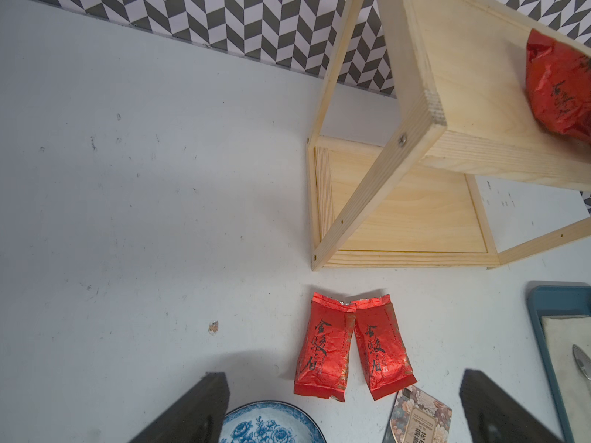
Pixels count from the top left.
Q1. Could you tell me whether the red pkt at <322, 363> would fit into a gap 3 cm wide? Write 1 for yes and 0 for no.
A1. 0

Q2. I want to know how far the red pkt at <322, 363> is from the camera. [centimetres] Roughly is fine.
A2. 26 cm

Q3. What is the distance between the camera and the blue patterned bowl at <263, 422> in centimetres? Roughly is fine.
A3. 23 cm

